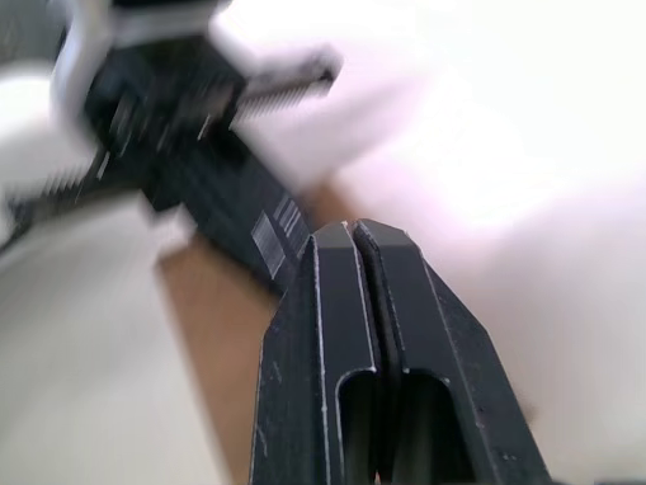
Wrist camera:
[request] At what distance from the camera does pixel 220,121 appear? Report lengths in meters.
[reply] Approximately 0.154m
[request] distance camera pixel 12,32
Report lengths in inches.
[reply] Approximately 6.9in
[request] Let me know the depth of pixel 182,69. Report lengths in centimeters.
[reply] Approximately 14.6cm
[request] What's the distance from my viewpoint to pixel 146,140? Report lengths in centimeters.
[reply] Approximately 15.1cm
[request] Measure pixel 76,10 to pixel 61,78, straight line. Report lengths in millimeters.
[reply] Approximately 23mm
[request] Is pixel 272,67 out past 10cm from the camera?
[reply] Yes
